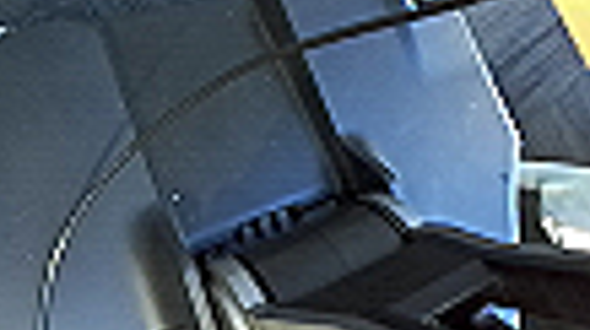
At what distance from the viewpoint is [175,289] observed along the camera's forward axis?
39.4 centimetres

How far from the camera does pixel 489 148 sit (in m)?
0.571

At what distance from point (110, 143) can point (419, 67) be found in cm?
34.2

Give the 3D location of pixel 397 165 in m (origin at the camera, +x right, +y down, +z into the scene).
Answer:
(0.105, 0.000, 0.516)

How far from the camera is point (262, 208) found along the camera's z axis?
467 millimetres

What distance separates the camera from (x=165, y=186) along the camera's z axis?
438 millimetres

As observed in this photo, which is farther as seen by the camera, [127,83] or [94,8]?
[94,8]

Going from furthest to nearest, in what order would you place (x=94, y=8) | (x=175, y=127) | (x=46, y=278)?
(x=94, y=8), (x=175, y=127), (x=46, y=278)

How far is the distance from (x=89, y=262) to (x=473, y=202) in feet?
1.309

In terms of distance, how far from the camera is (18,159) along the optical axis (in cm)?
36.8

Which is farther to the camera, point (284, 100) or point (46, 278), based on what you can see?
point (284, 100)

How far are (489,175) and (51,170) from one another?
0.454m

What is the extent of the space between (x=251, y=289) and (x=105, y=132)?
180 millimetres

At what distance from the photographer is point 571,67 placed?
1136 millimetres

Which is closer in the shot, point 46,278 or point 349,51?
point 46,278

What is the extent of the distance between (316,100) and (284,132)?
0.155 feet

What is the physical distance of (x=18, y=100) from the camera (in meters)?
0.377

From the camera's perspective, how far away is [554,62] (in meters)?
1.112

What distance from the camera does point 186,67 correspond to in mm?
477

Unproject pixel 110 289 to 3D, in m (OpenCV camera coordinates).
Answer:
(-0.146, 0.099, 0.377)

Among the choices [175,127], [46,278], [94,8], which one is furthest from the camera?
[94,8]

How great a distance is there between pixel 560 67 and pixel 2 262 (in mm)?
1151

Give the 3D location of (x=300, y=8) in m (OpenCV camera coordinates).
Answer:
(0.005, -0.165, 0.508)
